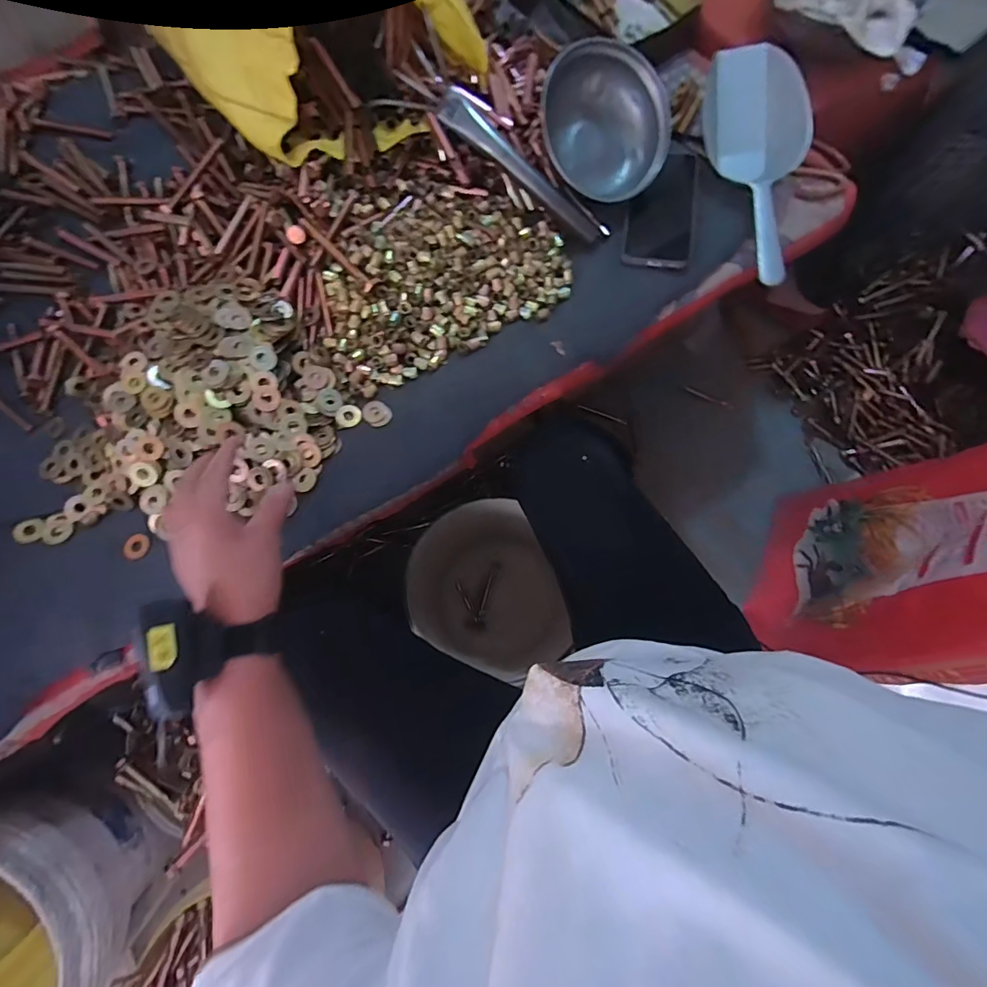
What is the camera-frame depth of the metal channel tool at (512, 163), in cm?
51.6
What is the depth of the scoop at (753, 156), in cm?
53.4
